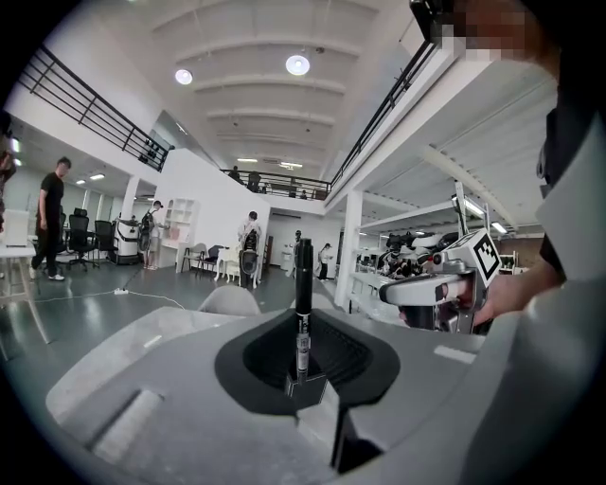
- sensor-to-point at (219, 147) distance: 20 feet.
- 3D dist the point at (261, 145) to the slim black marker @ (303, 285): 27 feet.
